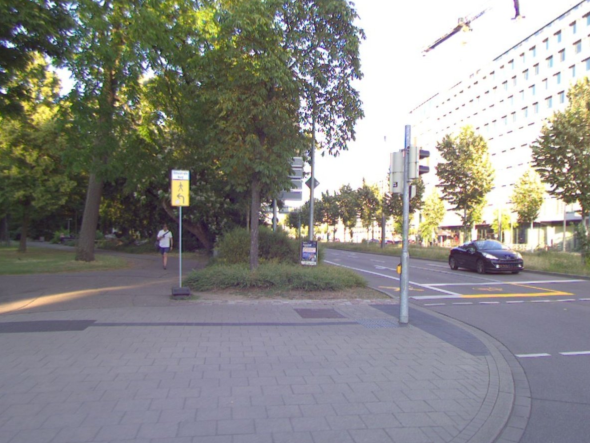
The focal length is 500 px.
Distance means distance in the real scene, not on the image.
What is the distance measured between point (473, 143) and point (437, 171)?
2.53m

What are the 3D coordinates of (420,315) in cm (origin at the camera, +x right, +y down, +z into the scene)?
(241, 173, 940)

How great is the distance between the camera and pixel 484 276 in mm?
18735

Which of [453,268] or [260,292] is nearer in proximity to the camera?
[260,292]

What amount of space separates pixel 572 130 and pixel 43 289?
60.4 feet

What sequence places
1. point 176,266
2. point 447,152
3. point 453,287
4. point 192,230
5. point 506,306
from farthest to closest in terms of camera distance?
point 192,230 → point 447,152 → point 176,266 → point 453,287 → point 506,306

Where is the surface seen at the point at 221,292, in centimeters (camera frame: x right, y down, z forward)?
(-182, 171, 1236)

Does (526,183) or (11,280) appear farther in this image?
(526,183)

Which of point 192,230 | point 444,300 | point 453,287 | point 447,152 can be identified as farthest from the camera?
point 192,230

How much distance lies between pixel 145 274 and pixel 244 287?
623 cm

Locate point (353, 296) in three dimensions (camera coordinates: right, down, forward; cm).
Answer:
(143, 178, 1208)

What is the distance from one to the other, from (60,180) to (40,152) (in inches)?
84.2

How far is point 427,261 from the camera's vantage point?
27329mm

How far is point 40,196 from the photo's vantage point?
31462 mm

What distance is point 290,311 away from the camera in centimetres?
986

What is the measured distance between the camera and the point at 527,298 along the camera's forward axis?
12.0 m

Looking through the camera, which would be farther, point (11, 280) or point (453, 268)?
point (453, 268)

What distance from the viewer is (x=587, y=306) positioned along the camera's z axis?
1025cm

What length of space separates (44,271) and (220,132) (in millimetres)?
9012

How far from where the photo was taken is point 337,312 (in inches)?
385

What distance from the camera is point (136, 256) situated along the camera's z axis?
30.7 m

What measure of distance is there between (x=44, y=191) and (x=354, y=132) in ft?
79.6

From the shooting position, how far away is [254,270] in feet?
44.1
